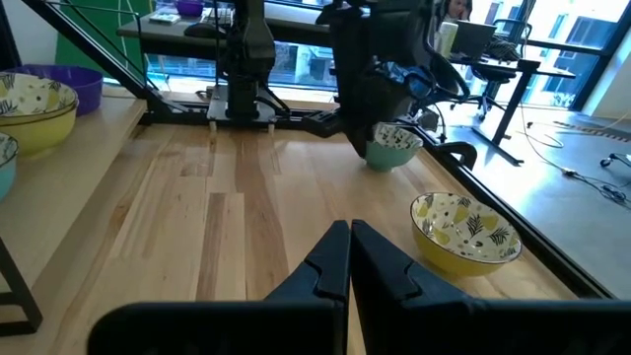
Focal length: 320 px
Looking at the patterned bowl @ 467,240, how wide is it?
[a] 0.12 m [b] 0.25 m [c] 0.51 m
[a]
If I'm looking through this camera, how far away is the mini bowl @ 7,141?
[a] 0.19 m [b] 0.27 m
[b]
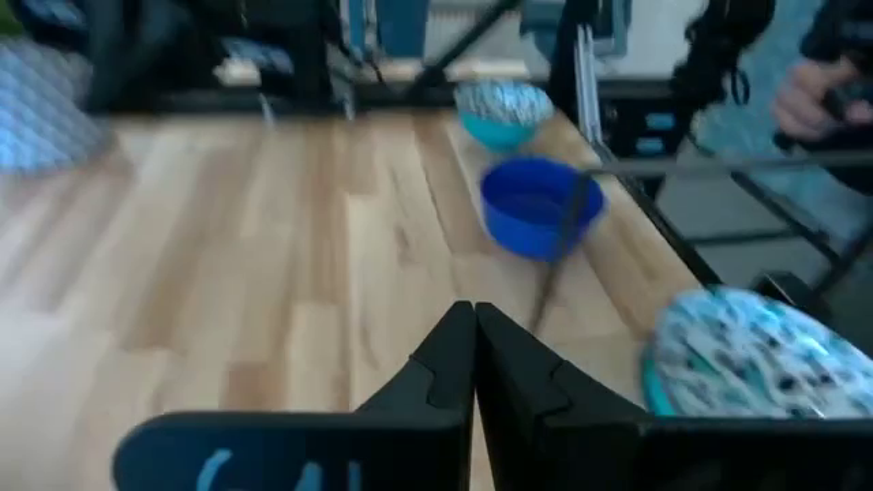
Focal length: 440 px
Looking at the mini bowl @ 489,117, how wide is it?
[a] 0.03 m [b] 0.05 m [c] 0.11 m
[c]
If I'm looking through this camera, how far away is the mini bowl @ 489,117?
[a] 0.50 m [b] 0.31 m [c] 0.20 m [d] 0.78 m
[a]
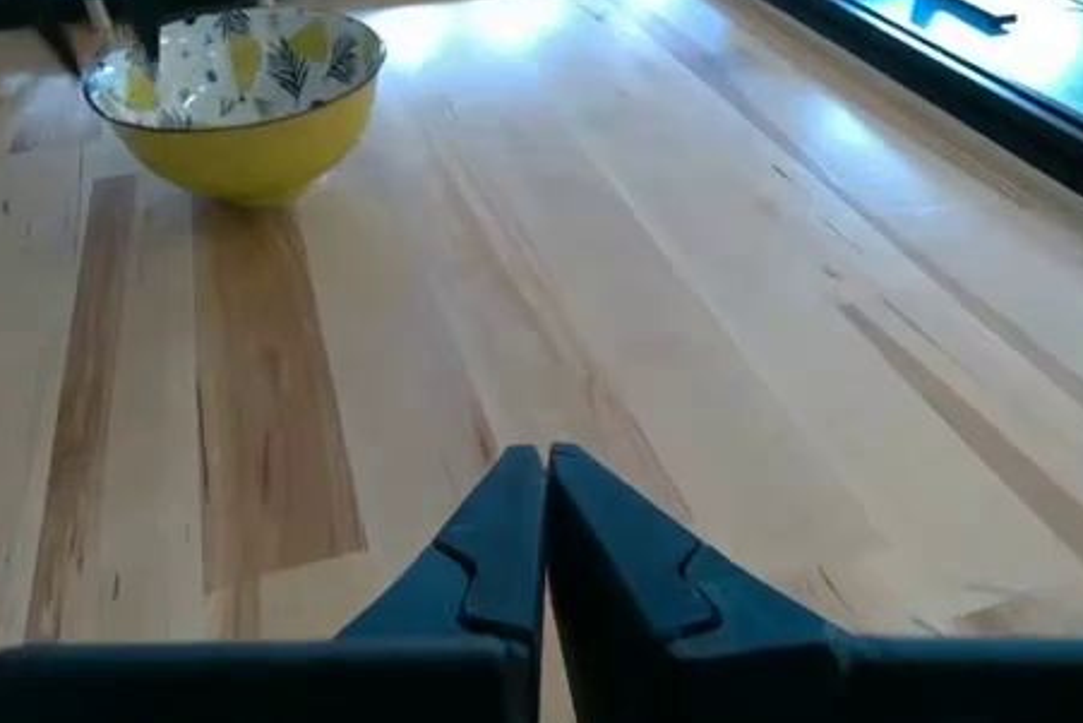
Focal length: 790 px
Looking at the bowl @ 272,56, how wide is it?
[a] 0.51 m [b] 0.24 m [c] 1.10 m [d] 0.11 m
[d]
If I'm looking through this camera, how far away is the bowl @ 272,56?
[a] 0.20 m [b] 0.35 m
[b]
